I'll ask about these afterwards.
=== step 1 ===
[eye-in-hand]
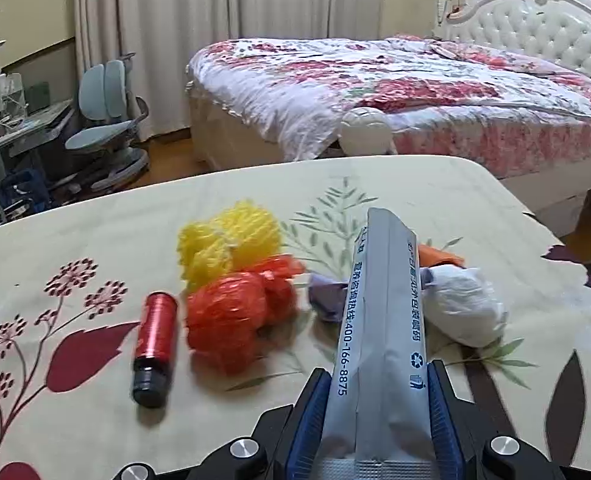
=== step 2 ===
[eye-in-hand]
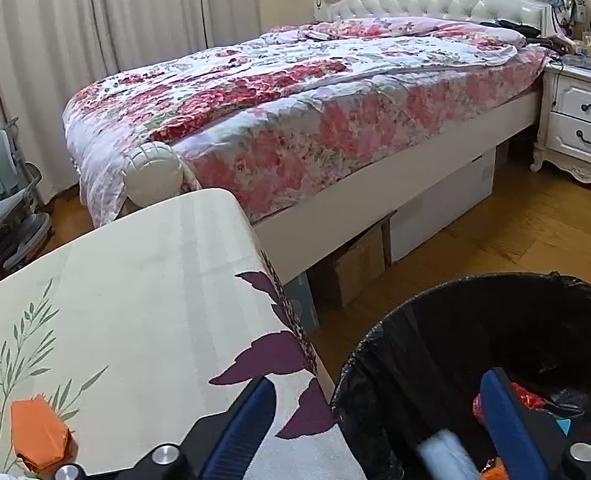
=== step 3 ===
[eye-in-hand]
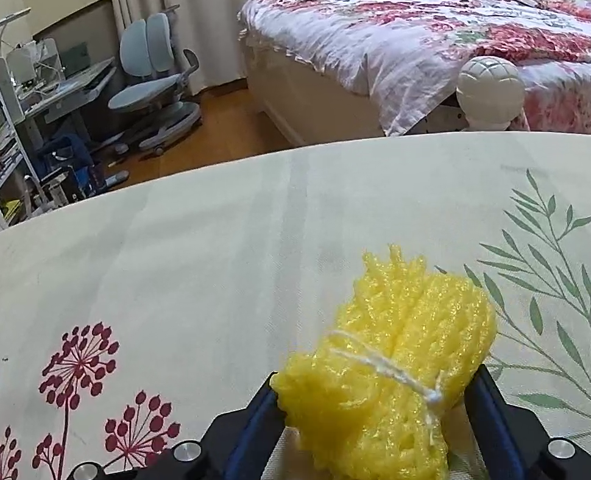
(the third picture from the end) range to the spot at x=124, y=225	36.4cm
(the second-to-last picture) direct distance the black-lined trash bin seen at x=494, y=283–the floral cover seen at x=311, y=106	52.7cm
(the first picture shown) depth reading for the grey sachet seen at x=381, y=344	10.6cm
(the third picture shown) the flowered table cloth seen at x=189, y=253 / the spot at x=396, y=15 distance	74.5cm
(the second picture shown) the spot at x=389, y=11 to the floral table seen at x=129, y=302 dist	251.5cm
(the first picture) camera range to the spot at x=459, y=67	123.3cm
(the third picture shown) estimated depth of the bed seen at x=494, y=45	46.3cm
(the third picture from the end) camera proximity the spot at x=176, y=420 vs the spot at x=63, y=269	the spot at x=176, y=420
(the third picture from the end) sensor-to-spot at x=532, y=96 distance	92.2cm
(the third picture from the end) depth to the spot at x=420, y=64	122.5cm
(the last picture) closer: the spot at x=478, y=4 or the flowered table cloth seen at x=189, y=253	the flowered table cloth seen at x=189, y=253
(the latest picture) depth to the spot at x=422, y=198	20.5cm
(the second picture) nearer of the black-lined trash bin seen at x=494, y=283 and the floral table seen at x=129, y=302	the floral table
